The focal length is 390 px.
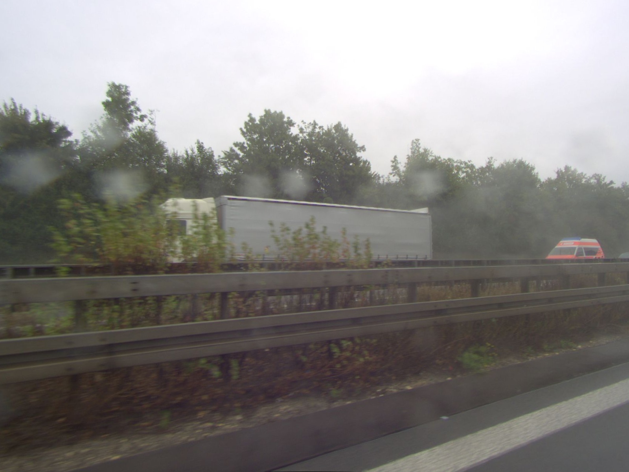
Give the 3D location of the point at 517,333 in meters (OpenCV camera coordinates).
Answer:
(3.08, 1.42, 5.87)

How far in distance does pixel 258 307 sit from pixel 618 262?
793 cm

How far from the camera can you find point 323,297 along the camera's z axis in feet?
14.9

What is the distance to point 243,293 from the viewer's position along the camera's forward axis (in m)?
3.97

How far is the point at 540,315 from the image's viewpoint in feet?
21.3

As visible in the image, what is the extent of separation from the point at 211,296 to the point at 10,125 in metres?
28.1

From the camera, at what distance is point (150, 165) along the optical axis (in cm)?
2711

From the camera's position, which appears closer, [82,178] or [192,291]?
[192,291]

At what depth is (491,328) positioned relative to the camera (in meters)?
5.83

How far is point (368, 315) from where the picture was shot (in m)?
4.57

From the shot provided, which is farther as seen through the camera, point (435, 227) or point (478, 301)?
point (435, 227)

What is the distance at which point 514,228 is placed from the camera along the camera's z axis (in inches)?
1943

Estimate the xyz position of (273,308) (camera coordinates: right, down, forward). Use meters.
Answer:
(-0.46, 0.78, 4.34)

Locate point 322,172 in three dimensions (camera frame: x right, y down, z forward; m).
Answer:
(0.80, -5.80, 36.92)

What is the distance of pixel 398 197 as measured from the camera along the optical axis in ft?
136

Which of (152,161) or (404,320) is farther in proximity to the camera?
(152,161)

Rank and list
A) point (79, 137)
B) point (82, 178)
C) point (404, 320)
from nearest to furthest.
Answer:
1. point (404, 320)
2. point (82, 178)
3. point (79, 137)

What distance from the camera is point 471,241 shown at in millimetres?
43552

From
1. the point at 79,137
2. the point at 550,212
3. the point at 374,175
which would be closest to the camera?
the point at 79,137

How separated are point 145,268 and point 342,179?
63.7ft

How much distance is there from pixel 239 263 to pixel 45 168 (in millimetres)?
26298

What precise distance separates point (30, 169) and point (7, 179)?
1.33m

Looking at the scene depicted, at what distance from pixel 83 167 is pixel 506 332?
90.5 feet
